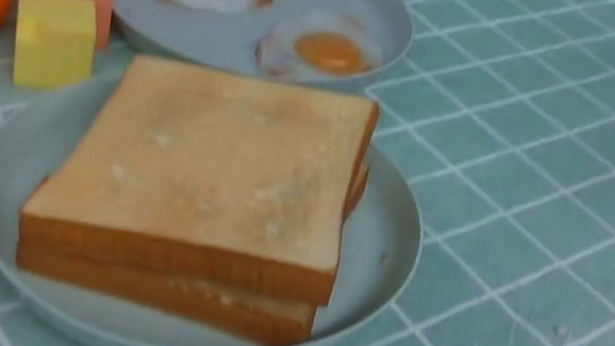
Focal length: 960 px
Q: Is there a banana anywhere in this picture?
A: No, there is no banana in view.
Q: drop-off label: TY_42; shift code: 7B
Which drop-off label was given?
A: TY_42
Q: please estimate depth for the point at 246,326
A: It's roughly 14.7 inches from the lens.
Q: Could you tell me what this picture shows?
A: Two stacked slices of bread sit on a pale plate on a green checked surface, with another dish holding egg behind it and a yellow block at the upper left.
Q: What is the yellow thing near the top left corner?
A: It is a yellow block.
